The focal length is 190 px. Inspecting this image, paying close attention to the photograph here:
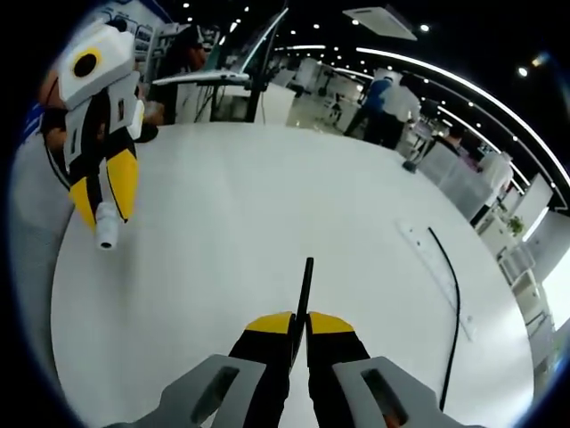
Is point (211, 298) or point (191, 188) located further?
point (191, 188)

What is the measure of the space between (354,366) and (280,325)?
1.76 inches

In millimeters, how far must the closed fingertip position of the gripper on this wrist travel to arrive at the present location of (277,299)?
52

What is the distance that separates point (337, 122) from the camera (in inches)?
147.14

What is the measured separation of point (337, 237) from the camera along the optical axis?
0.846 ft

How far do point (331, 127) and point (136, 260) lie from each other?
4.36 m

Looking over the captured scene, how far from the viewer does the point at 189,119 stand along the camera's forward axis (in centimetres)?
127.5

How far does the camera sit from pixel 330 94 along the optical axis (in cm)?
442.2

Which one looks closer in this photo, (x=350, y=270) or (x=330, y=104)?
(x=350, y=270)

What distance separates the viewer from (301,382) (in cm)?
11.8

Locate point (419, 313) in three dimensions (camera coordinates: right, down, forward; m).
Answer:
(0.174, 0.126, 0.195)

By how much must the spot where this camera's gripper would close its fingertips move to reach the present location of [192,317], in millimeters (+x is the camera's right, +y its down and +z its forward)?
(-92, 22, 8)

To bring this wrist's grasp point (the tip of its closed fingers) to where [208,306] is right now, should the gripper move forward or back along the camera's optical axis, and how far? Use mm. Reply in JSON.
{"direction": "forward", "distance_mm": 21}

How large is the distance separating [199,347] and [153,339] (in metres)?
0.04

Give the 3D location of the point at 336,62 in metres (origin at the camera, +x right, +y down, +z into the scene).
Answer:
(1.234, -4.543, 3.850)

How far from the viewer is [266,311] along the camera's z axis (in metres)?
0.16

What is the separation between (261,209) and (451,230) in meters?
0.56

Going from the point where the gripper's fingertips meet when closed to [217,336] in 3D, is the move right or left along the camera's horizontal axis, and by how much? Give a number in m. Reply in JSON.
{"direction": "left", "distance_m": 0.068}

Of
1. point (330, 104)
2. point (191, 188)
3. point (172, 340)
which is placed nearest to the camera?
point (172, 340)

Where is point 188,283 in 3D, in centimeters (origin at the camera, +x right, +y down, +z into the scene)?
(-10.0, 5.9, 15.4)

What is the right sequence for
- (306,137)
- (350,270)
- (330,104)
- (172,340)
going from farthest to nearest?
(330,104) > (306,137) > (350,270) > (172,340)

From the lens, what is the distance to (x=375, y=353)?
148 mm

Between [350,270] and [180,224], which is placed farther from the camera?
[350,270]

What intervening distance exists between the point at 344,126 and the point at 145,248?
13.843ft

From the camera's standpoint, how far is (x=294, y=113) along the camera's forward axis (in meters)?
3.70

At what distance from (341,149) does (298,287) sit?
1.610ft

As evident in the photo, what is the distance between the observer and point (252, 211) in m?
0.25
